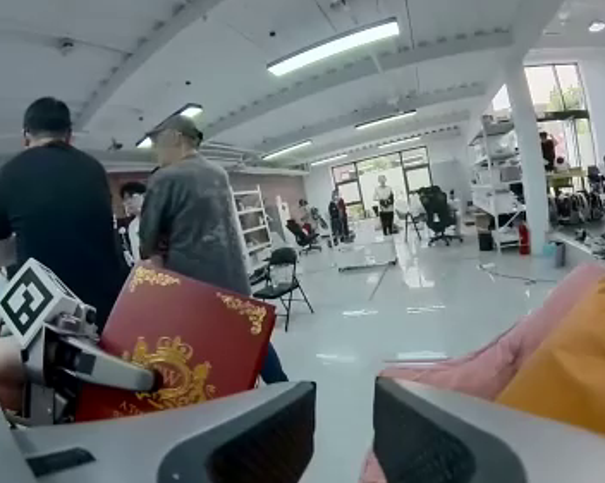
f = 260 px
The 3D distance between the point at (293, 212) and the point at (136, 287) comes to 4.98 meters.
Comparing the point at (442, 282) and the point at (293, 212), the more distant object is the point at (293, 212).
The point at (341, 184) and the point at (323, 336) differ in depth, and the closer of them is the point at (323, 336).
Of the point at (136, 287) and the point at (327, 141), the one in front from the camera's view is the point at (136, 287).
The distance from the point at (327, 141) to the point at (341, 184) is 0.90 meters.
